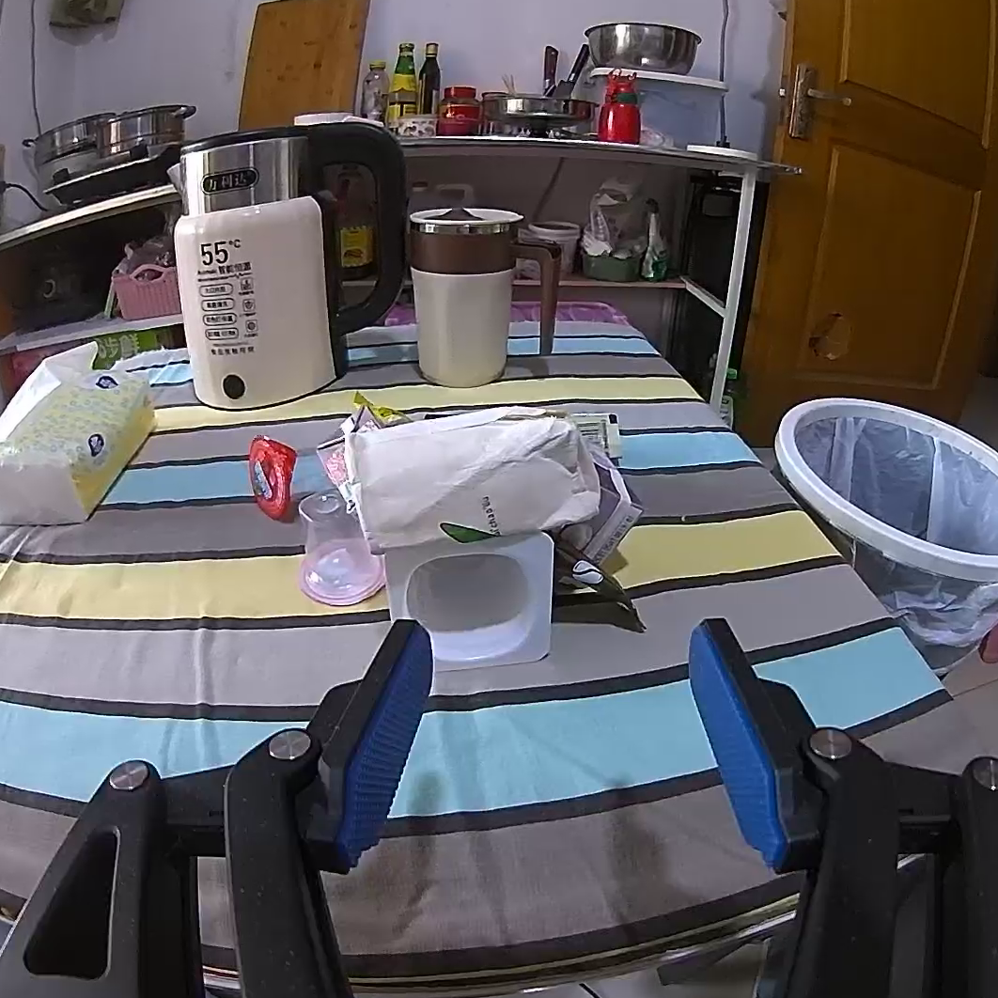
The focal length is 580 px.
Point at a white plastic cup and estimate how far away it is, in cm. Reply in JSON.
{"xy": [478, 603], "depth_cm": 22.0}
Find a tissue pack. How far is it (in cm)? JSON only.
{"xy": [67, 448], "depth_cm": 25.8}
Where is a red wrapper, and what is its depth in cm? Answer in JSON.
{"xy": [272, 467], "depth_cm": 28.6}
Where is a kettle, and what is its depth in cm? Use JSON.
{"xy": [272, 274], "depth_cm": 37.4}
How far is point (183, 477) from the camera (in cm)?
32.4
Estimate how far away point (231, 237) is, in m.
0.344
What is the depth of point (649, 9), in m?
1.121
